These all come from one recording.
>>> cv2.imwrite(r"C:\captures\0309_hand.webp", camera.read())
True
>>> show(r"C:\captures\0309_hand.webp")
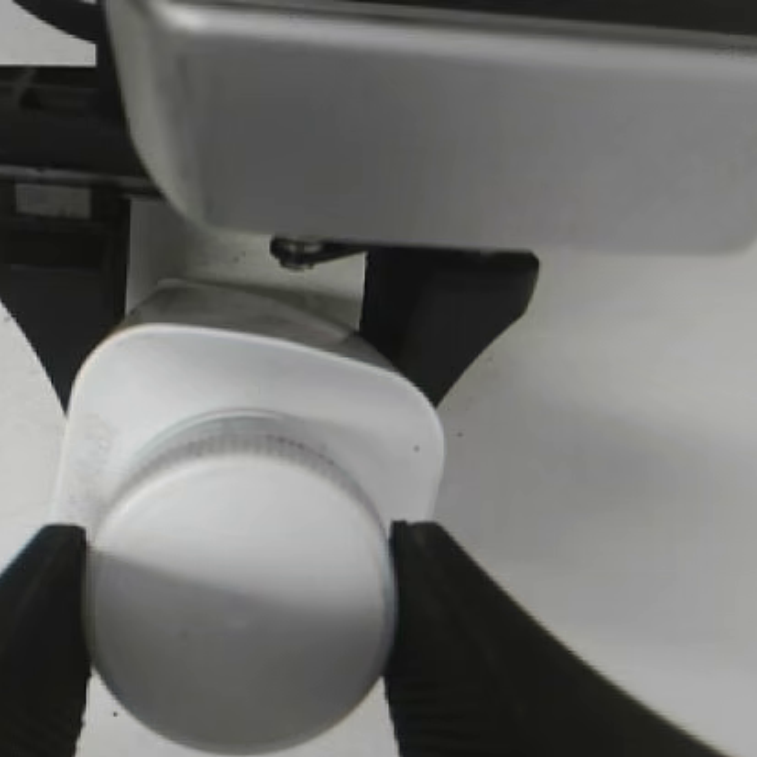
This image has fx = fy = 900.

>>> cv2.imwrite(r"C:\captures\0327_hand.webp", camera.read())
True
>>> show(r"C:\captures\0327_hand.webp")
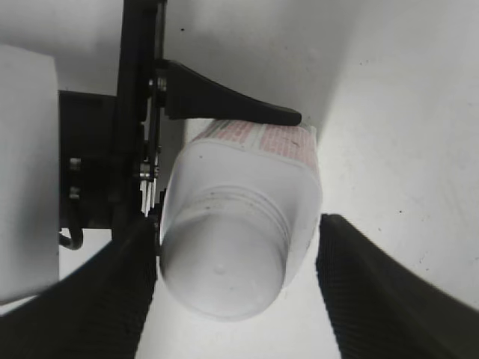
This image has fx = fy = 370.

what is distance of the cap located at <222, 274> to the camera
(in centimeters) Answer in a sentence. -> That's 11.0cm.
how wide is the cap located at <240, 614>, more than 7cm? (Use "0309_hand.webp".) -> No.
